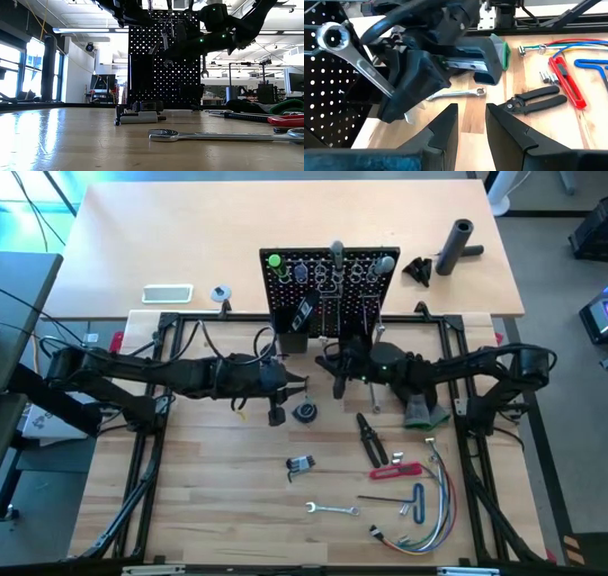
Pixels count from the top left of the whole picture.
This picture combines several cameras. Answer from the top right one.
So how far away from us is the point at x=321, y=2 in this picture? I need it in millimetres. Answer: 279 mm
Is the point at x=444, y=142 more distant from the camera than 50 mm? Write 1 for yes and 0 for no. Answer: 1
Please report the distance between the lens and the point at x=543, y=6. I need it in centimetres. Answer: 61.3 cm
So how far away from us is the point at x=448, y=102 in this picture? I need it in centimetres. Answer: 41.9 cm
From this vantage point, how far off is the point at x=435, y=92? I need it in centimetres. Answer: 21.7 cm
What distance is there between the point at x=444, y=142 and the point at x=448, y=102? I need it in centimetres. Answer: 35.7 cm
